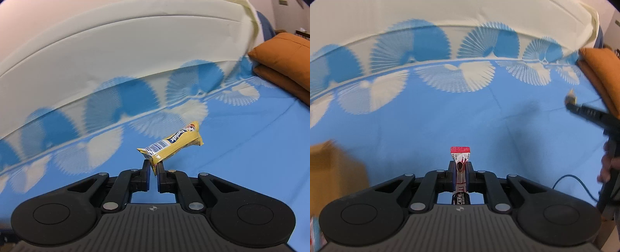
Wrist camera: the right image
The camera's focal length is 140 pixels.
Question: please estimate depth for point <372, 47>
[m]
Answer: Maybe 0.320 m.

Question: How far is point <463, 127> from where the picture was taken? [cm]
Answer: About 35.2 cm.

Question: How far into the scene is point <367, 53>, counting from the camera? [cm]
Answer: It's about 32.7 cm away.

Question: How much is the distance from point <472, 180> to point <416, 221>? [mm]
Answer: About 56 mm.

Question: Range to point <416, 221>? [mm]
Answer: About 48 mm.

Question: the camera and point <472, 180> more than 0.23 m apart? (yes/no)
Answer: no

